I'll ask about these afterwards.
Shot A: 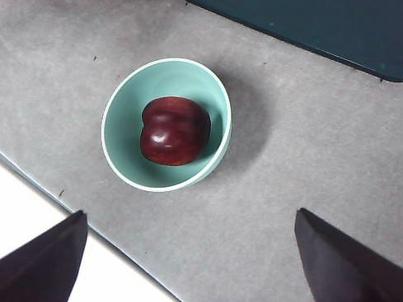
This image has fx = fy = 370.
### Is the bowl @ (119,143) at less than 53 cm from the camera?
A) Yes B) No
A)

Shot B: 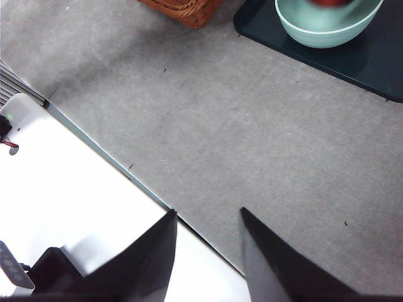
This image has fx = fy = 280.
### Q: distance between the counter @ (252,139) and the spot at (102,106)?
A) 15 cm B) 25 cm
B)

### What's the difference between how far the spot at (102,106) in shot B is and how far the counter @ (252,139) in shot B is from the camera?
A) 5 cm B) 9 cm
B)

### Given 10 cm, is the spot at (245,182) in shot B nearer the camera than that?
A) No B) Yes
A)

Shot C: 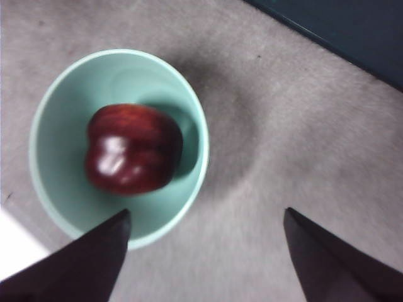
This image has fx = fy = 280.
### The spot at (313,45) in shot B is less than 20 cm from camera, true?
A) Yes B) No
B)

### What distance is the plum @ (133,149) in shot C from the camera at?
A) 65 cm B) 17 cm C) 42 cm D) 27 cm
B)

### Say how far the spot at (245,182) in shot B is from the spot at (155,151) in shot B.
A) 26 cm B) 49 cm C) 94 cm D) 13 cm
D)

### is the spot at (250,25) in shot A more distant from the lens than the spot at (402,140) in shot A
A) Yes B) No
A)

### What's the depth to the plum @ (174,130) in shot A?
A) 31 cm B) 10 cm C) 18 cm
A)

